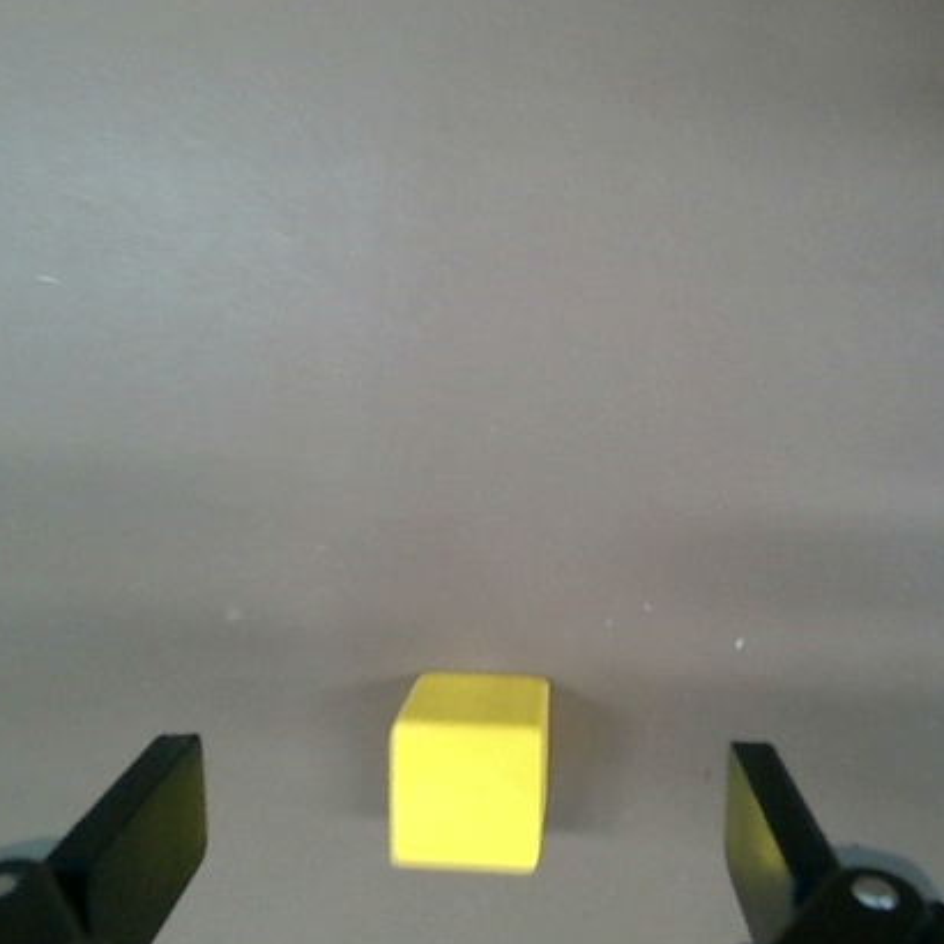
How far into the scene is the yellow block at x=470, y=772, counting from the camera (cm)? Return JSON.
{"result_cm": 28.9}

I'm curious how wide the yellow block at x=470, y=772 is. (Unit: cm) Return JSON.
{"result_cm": 5.3}

